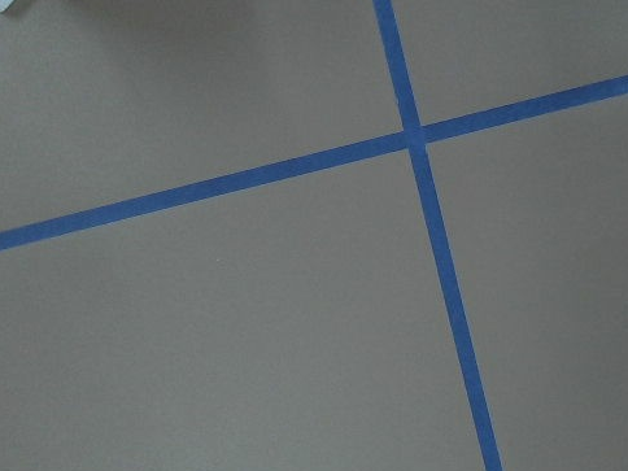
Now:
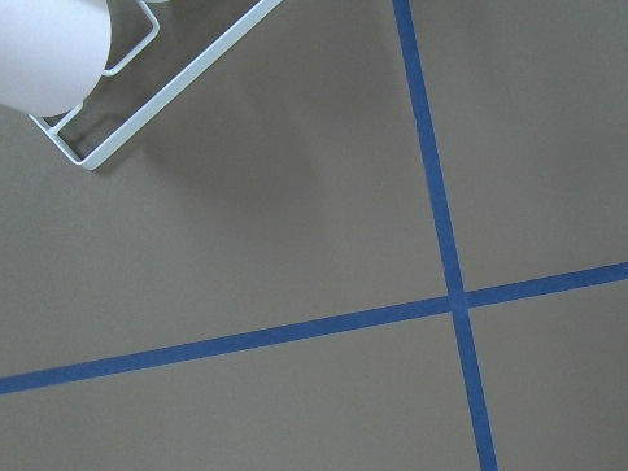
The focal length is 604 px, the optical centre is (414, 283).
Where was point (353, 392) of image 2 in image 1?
[312, 238]
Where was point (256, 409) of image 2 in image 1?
[213, 262]
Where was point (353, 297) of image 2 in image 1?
[303, 139]
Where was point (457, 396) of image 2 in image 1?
[418, 236]
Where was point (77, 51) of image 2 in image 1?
out of view
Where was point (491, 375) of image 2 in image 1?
[452, 213]
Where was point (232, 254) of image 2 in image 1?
[168, 99]
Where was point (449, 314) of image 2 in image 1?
[405, 151]
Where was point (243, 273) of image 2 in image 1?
[182, 118]
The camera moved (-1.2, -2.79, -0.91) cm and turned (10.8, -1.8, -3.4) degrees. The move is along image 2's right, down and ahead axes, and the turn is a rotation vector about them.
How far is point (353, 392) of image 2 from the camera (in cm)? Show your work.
Match in image 1: (312, 238)
Lens distortion: small
With the camera's turn undone = (312, 238) rotated by (-10.8, 1.8, 3.4) degrees = (331, 347)
Shift in y = 347 − 392 = -45 px
Pixels from centre = 347 − 283 = 64 px
Depth = (focal length × move down − pixels from centre × move ahead) / shift = (604 × (-2.79) − 64 × (-0.91)) / (-45) = (-1685.16 − (-58.24)) / (-45) = -1626.92 / (-45) = 36.2 cm
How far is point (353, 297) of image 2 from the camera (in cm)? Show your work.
Match in image 1: (303, 139)
Lens distortion: small
With the camera's turn undone = (303, 139) rotated by (-10.8, 1.8, 3.4) degrees = (330, 250)
Shift in y = 250 − 297 = -47 px
Pixels from centre = 250 − 283 = -33 px
Depth = (focal length × move down − pixels from centre × move ahead) / shift = (604 × (-2.79) − (-33) × (-0.91)) / (-47) = (-1685.16 − 30.03) / (-47) = -1715.19 / (-47) = 36.5 cm
